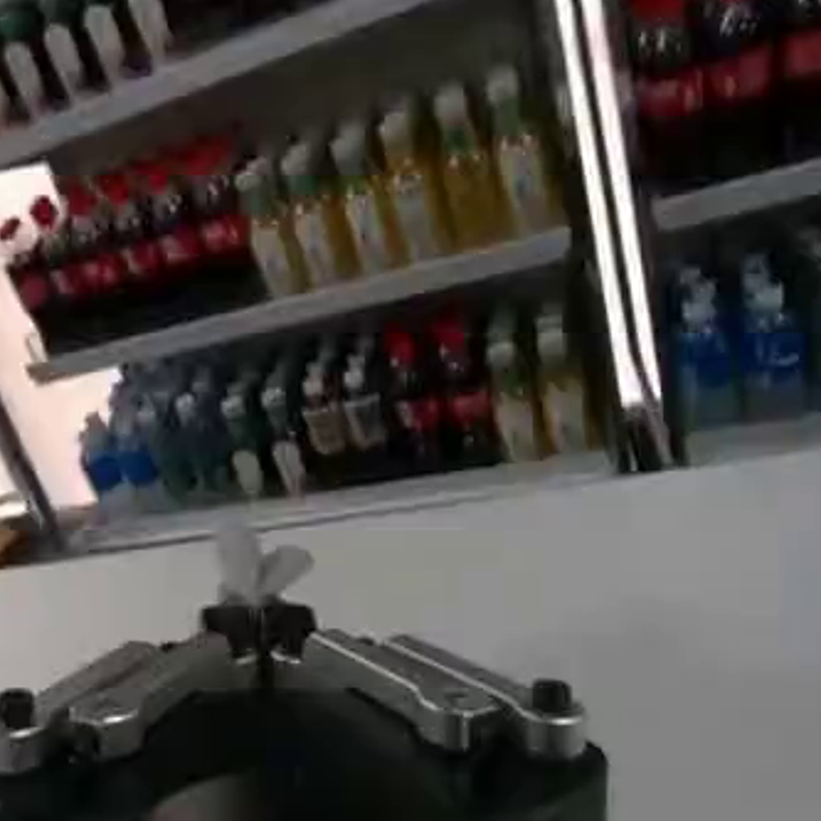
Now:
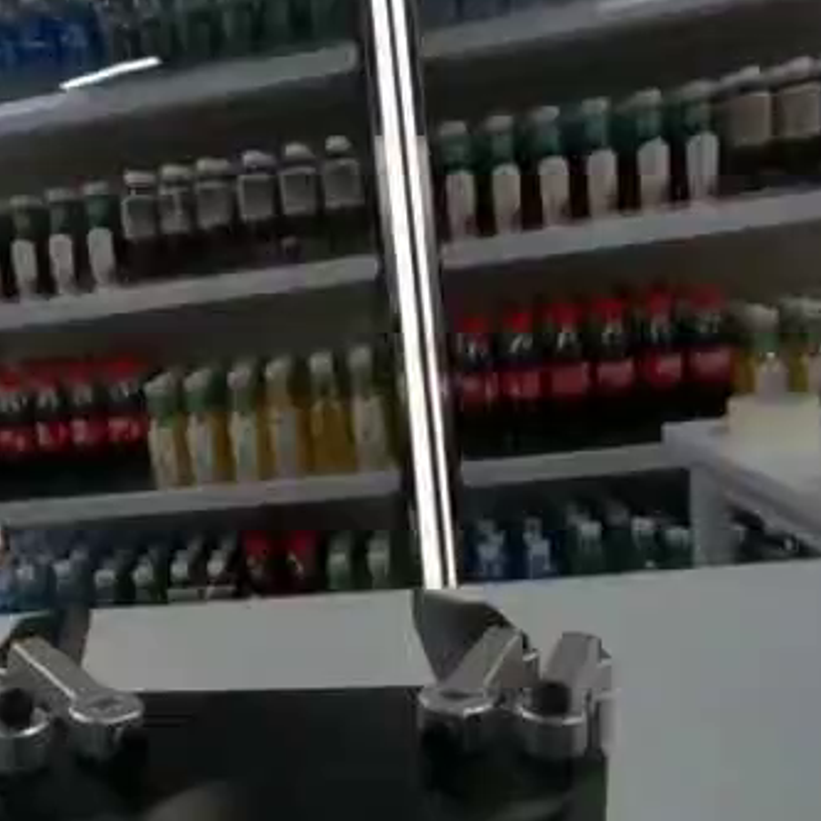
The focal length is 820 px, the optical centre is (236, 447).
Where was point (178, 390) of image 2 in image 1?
[276, 177]
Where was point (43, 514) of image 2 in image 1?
[153, 347]
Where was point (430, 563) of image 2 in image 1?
[618, 337]
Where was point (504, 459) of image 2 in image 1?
[714, 187]
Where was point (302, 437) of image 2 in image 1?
[436, 206]
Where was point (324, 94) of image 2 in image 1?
out of view
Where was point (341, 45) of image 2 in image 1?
out of view
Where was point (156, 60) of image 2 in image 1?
out of view
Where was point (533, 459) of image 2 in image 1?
[760, 181]
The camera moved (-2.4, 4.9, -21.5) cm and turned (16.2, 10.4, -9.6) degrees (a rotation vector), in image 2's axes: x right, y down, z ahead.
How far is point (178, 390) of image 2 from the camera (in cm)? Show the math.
In image 1: (276, 177)
Lens distortion: small
With the camera's turn undone = (276, 177) rotated by (-16.2, -10.4, 9.6) degrees = (152, 415)
Parallax in x = 152 − 178 = -26 px
Pixels from centre = 152 − 236 = -84 px
Depth = (focal length × move right − pixels from centre × move ahead) / parallax = (820 × (-2.4) − (-84) × (-21.5)) / (-26) = (-1968 − 1806) / (-26) = -3774 / (-26) = 145.2 cm
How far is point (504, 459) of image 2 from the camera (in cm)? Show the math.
In image 1: (714, 187)
Lens distortion: small
With the camera's turn undone = (714, 187) rotated by (-16.2, -10.4, 9.6) degrees = (533, 499)
Parallax in y = 499 − 459 = 40 px
Pixels from centre = 499 − 447 = 52 px
Depth = (focal length × move down − pixels from centre × move ahead) / parallax = (820 × 4.9 − 52 × (-21.5)) / 40 = (4018 − (-1118)) / 40 = 5136 / 40 = 128.4 cm
